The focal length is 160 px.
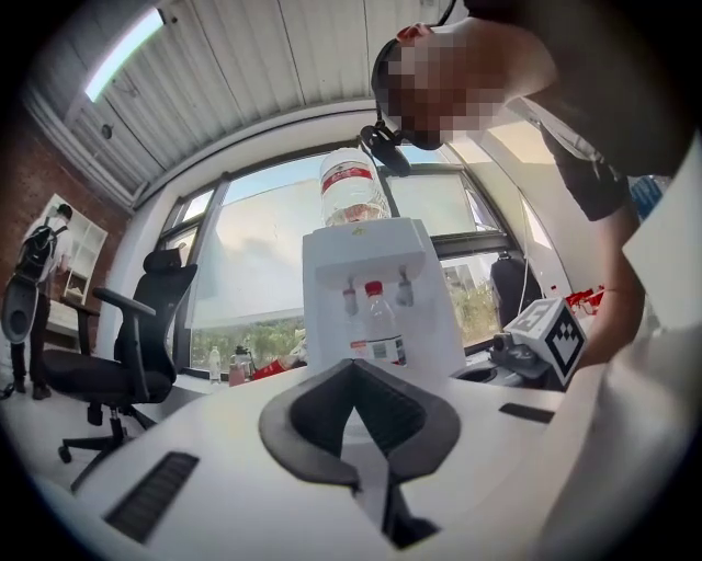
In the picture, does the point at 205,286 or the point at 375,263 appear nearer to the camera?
the point at 375,263

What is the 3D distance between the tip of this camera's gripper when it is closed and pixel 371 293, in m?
0.186

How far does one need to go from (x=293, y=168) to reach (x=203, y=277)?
1.381 metres

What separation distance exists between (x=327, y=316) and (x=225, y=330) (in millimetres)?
1073

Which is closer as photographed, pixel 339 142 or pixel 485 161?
pixel 485 161

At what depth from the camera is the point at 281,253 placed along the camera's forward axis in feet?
3.643

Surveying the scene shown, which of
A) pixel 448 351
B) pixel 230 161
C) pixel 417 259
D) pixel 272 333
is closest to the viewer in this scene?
pixel 448 351

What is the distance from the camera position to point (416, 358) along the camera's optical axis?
279 mm

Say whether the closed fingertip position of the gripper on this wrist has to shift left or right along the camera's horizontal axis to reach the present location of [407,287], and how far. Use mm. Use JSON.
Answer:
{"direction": "right", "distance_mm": 104}

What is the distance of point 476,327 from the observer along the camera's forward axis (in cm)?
89.3

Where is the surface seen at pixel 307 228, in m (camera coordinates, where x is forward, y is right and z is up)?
(1.163, -0.307, 0.375)

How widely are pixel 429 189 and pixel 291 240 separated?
1.191 m

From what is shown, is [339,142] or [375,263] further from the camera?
[339,142]

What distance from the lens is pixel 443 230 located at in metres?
1.068

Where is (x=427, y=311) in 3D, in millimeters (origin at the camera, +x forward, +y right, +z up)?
(309, 155, -65)

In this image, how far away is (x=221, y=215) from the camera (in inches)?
53.67

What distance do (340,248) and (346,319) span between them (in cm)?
14.8

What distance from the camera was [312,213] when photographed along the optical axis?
1.211 meters

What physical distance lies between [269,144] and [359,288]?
6.620ft

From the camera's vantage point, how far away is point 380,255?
33.3cm

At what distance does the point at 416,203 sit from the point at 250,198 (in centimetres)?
151.0

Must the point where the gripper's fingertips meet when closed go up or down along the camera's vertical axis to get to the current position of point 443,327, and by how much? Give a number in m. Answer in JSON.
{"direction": "down", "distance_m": 0.039}

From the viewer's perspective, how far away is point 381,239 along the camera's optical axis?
1.138 feet

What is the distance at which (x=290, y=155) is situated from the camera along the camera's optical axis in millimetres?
1529

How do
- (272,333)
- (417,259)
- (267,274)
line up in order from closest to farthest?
(417,259), (272,333), (267,274)

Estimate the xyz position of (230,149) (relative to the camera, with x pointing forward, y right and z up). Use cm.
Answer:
(129.4, -129.9, 142.8)

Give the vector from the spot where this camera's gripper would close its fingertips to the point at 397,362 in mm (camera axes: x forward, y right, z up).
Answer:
(121, 65, -73)
